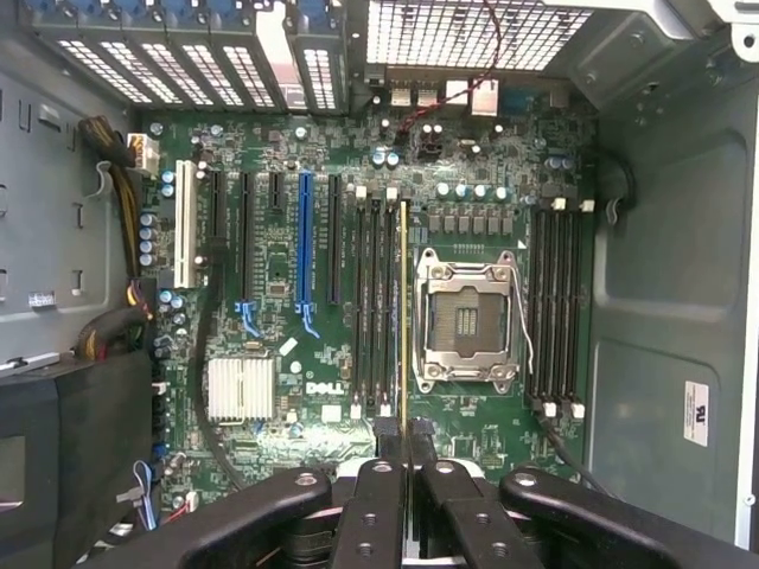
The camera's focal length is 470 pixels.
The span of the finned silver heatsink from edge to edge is 4.7 cm.
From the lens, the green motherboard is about 33.2 cm away.
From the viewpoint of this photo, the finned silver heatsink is 32.7 cm away.
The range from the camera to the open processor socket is 33.4 cm.
